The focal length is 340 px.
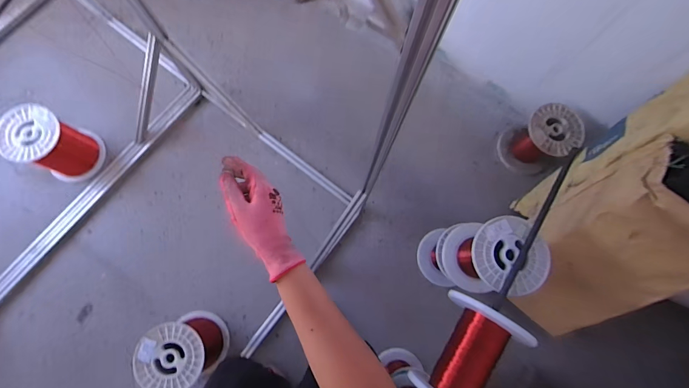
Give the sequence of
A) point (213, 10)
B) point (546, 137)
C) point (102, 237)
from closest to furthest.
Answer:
1. point (546, 137)
2. point (102, 237)
3. point (213, 10)

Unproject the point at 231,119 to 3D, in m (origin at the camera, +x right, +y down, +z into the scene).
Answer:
(-0.435, -0.289, 1.329)

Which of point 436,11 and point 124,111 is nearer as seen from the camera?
point 436,11

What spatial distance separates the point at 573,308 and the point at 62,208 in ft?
5.976

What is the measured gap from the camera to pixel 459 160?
1.315 metres

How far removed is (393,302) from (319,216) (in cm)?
42.8

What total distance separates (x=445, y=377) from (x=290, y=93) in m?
1.115

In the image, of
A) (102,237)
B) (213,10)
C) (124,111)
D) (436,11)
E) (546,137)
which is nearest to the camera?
(436,11)

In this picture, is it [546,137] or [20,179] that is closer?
[546,137]

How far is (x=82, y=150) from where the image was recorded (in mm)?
1287

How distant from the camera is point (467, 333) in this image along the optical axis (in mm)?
802

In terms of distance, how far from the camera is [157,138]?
1.321 meters

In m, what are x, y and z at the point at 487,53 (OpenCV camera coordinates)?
(0.561, -0.554, 1.351)

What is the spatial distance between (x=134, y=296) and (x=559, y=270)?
1434 millimetres

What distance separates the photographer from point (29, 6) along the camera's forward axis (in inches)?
55.99

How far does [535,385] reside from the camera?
3.681 ft

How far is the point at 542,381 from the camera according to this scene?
3.724 feet

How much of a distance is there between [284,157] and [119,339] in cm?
86.1

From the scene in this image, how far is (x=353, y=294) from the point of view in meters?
1.332

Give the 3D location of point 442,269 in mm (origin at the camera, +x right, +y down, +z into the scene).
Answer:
(307, 237, 1079)

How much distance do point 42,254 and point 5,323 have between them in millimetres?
253

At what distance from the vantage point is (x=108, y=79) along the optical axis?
1396 millimetres
